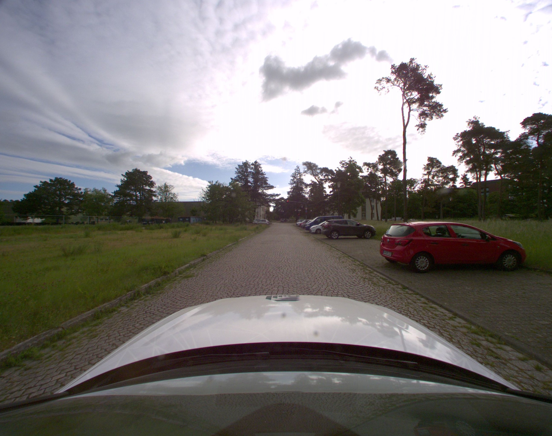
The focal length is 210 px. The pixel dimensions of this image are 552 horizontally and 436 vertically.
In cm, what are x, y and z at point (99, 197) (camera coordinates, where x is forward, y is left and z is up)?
(7038, 6143, 656)

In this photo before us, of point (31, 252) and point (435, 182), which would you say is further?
point (435, 182)

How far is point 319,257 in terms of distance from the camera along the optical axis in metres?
8.22

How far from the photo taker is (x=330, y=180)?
1872 inches

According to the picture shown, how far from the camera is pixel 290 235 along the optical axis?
62.3ft

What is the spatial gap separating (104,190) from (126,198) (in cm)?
1551

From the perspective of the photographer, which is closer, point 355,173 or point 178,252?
point 178,252

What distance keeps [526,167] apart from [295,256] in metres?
55.0

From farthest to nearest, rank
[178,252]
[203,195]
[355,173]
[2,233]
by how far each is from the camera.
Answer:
[355,173] > [203,195] > [2,233] > [178,252]

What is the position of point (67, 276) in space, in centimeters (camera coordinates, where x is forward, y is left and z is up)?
(540, 556, -154)

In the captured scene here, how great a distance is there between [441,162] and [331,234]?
2777 inches

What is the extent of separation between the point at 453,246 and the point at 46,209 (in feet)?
333

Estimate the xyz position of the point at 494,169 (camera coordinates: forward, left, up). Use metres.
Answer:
(42.01, -43.63, 9.38)

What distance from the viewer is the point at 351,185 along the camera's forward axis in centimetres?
5826

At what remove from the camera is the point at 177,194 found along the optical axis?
73552 millimetres

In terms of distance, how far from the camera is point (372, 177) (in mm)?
72716

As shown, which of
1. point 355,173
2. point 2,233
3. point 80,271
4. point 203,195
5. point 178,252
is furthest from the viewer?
point 355,173

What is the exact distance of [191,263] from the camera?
7.23 meters

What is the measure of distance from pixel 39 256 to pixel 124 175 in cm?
7242

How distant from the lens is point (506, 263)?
6012 millimetres

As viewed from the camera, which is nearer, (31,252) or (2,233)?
(31,252)

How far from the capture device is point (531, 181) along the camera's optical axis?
45.0m

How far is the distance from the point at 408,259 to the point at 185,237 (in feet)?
51.1
